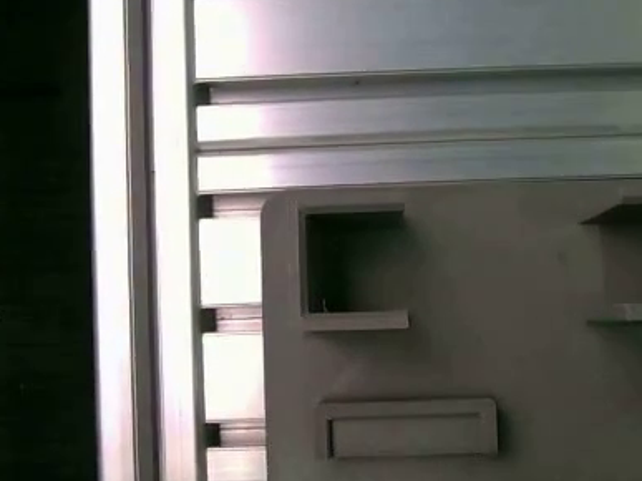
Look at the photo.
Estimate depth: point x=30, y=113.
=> 115.8 cm
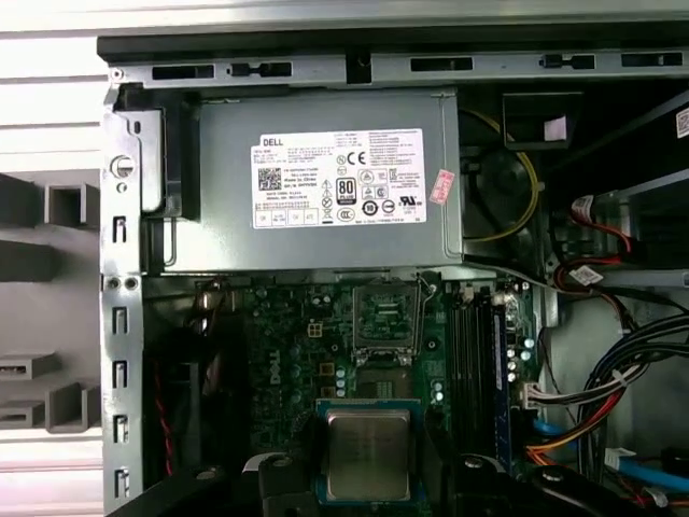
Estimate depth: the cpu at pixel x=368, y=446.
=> 15.1 cm
